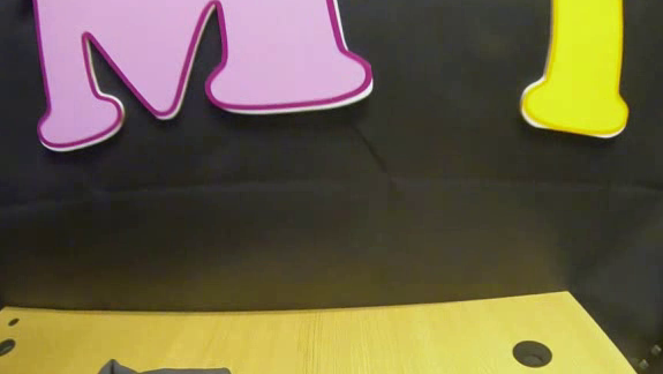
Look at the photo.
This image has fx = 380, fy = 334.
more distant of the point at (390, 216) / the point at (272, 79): point at (390, 216)
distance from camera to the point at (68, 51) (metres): 0.289
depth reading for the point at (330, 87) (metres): 0.338
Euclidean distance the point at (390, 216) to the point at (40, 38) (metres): 0.459
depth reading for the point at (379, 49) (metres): 0.324
